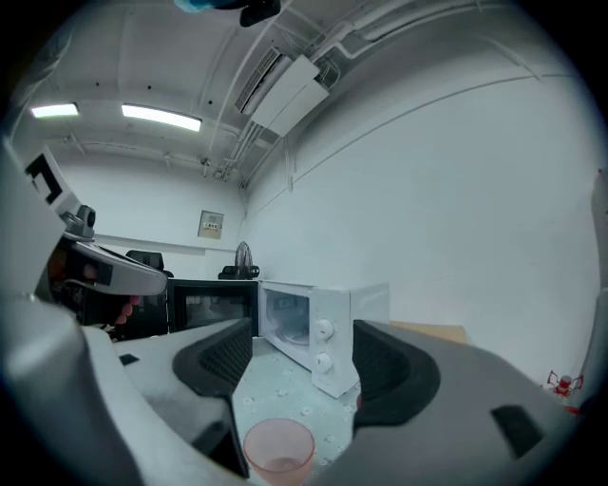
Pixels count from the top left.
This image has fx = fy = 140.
Answer this for the image: the spot at pixel 349,274 closer to the camera than the spot at pixel 320,131? Answer: Yes.
distance camera the spot at pixel 251,165
I need it in centimetres. Reply in plain English. Answer: The z-distance from the camera to the spot at pixel 251,165 is 263.1 centimeters.
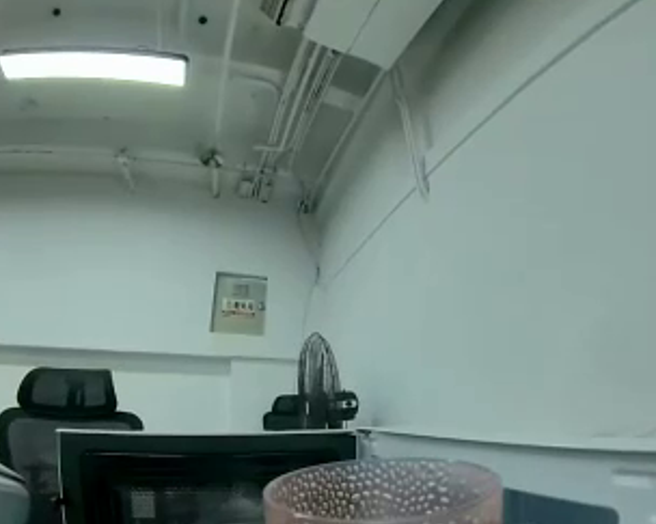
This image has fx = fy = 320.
Answer this for the image: the spot at pixel 236,74 closer to the camera than the spot at pixel 264,359? Answer: Yes.
distance camera the spot at pixel 488,365
I need it in centimetres. Reply in plain English. Answer: The z-distance from the camera to the spot at pixel 488,365 is 95.6 centimeters.
